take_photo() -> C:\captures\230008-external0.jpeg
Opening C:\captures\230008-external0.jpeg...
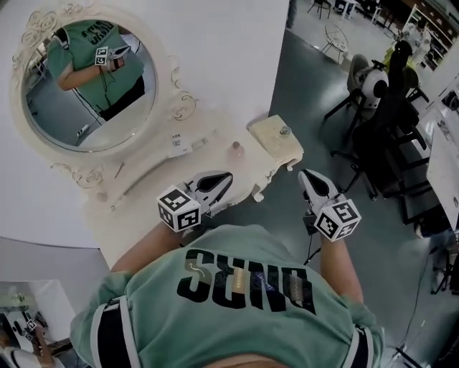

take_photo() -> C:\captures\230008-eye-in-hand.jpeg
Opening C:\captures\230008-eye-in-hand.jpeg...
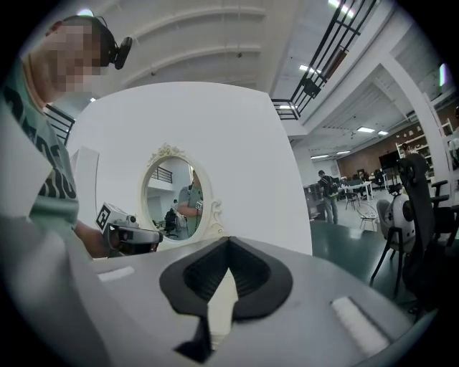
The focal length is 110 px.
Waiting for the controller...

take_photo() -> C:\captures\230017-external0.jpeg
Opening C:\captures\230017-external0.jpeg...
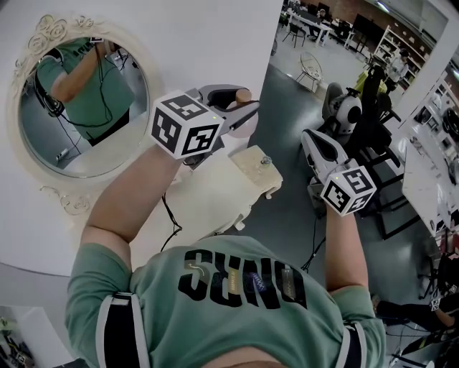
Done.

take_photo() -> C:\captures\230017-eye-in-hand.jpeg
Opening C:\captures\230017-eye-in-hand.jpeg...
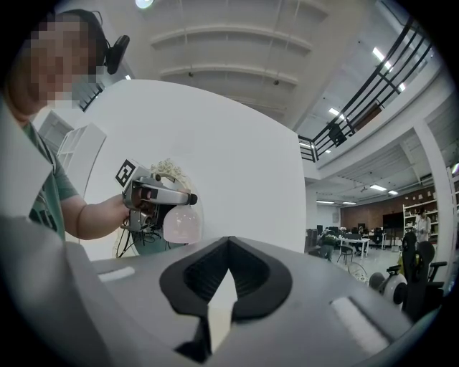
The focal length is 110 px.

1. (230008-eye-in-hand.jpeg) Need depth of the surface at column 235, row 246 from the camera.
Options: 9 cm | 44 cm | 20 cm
9 cm
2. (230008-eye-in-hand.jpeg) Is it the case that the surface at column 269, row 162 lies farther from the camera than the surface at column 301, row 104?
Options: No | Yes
No
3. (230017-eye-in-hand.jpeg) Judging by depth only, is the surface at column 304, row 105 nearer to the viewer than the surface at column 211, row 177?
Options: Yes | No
No
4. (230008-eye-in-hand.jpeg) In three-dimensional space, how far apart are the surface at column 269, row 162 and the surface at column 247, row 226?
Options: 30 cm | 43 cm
43 cm
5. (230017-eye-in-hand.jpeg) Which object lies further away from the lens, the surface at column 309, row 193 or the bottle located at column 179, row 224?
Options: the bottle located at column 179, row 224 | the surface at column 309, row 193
the surface at column 309, row 193
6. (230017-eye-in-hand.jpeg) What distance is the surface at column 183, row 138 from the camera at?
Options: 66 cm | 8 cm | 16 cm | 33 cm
66 cm
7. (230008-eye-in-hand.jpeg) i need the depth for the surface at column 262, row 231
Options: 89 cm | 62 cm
62 cm
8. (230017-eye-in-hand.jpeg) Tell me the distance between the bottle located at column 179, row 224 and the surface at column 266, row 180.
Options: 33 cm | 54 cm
54 cm
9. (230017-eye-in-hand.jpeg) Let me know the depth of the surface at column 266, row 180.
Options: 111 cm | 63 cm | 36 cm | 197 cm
63 cm
